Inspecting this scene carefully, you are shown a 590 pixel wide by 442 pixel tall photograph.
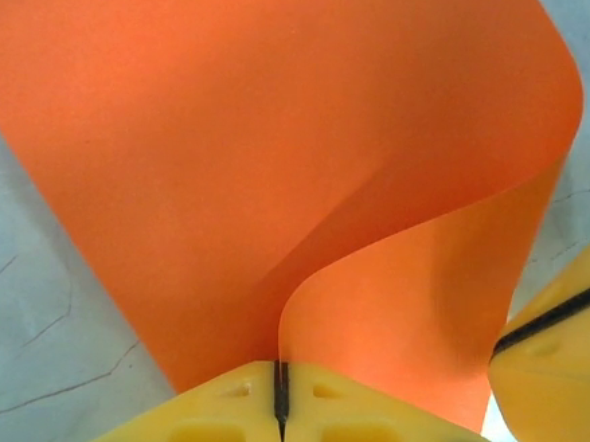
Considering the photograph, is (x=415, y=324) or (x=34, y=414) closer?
(x=34, y=414)

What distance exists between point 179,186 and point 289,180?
1.9cm

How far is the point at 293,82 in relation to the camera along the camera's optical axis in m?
0.09

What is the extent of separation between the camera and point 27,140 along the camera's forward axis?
0.08 m

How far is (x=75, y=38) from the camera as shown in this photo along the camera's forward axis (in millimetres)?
77

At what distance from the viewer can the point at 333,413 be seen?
73mm

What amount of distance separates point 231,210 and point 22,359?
0.131ft

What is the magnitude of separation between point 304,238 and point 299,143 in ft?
0.06

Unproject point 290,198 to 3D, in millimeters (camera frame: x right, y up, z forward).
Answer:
(-1, 4, 93)

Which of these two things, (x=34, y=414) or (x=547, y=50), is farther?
(x=547, y=50)

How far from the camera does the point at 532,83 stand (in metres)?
0.11

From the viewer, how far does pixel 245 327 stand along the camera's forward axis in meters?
0.09

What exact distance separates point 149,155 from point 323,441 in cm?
4.9

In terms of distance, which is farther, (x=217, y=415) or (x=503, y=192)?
(x=503, y=192)

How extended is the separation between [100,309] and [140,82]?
3.7 cm

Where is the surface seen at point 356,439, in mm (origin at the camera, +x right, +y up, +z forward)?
(8, -30, 73)

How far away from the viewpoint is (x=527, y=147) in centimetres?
11.2

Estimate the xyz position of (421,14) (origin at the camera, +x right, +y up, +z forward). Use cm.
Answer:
(2.4, 3.9, 9.9)

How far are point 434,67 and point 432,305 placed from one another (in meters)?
0.05

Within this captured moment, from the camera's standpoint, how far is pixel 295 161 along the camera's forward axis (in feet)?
0.30

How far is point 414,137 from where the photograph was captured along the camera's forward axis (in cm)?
10.1
